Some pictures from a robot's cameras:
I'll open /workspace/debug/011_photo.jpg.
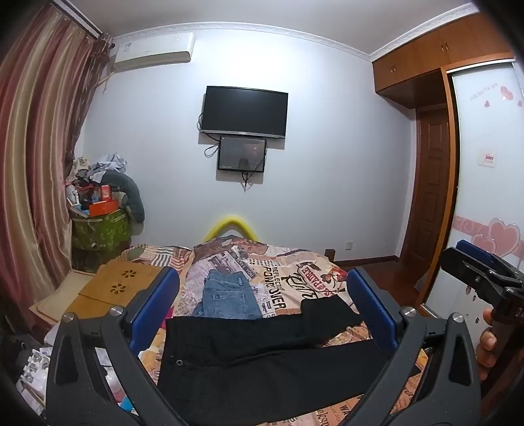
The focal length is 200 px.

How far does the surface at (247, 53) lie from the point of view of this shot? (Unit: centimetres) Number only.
149.0

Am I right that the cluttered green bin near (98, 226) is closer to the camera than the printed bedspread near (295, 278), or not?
No

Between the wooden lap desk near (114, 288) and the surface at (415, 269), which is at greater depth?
surface at (415, 269)

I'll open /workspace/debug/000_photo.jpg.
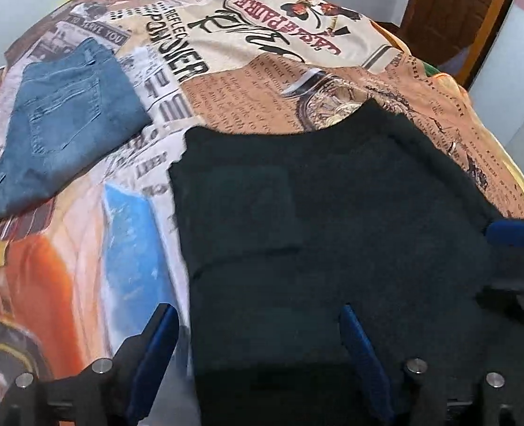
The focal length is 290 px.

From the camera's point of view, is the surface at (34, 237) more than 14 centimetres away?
Yes

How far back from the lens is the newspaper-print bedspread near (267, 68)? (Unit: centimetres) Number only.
31.9

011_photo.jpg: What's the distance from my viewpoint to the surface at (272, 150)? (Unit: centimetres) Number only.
173.2

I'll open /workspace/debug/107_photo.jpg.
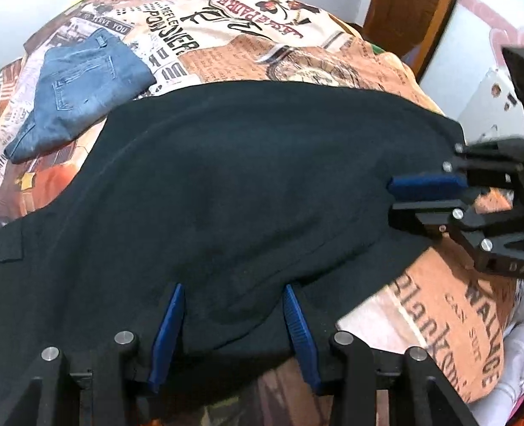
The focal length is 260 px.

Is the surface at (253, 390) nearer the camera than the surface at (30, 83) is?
Yes

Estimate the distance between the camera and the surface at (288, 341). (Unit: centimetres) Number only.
10.2

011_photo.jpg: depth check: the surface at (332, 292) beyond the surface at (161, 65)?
No

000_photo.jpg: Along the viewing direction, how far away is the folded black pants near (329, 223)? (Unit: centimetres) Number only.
15.3

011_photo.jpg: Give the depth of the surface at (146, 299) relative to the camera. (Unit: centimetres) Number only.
8.0

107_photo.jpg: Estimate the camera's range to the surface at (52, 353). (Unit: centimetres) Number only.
5.3

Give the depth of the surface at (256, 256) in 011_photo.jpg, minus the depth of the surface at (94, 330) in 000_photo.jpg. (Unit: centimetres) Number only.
83.1

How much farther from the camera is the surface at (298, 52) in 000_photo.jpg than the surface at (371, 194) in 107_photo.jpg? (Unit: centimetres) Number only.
20.9

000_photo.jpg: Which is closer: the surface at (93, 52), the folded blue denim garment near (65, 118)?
folded blue denim garment near (65, 118)

